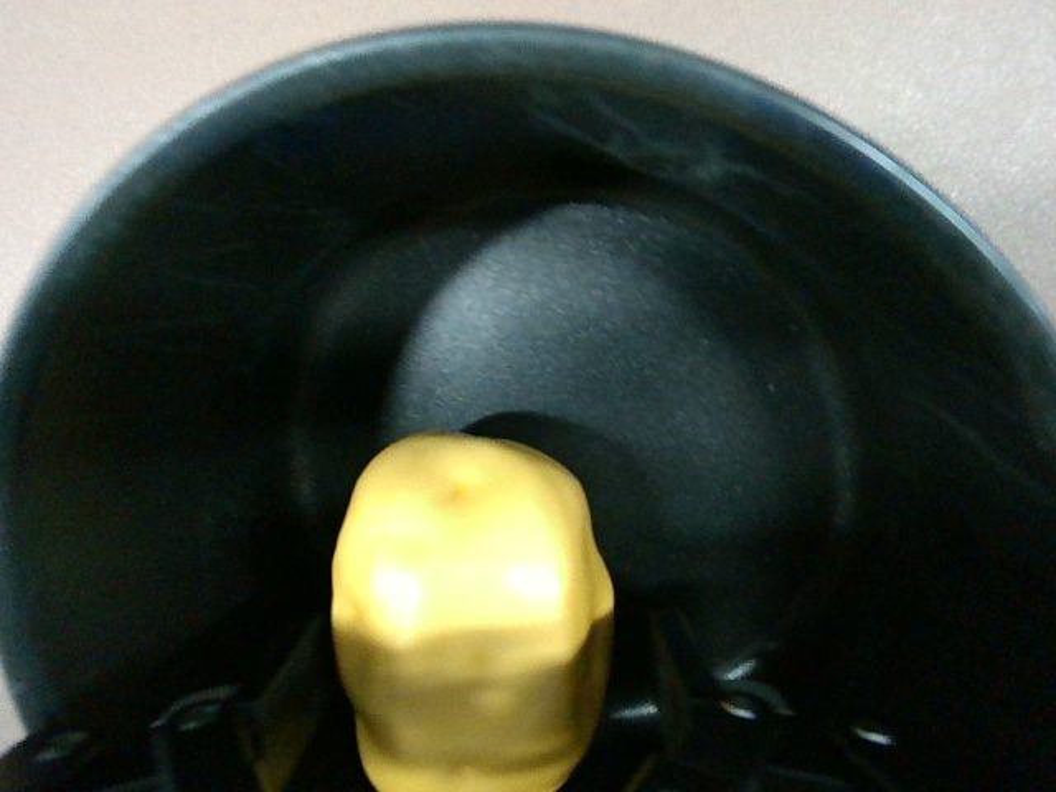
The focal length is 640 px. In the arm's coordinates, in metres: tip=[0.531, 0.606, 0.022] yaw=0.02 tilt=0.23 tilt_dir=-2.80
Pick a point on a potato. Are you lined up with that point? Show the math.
Potato: pixel (469, 611)
Where the gripper would land: (490, 631)
Offset right in the picture ≈ 0.007 m, ignoring height (the point only appears left of the landing spot because of the viewpoint)
Offset up in the picture ≈ 0.026 m
Picture right, in the arm's axes = (cos(yaw), sin(yaw)) = (cos(0.02), sin(0.02)) = (1.000, 0.020)
Picture up, in the arm's axes = (-sin(yaw), cos(yaw)) = (-0.020, 1.000)
Move = offset right * picture right + offset up * picture up = 0.007 * (1.000, 0.020) + 0.026 * (-0.020, 1.000) = (0.006, 0.026) m
New position = tip + move = (0.531, 0.606) + (0.006, 0.026) = (0.537, 0.632) m
Distance to move = sqrt(0.006^2 + 0.026^2) = 0.027 m
Lined up (within 0.02 m)? 0.027 >= 0.02, so no
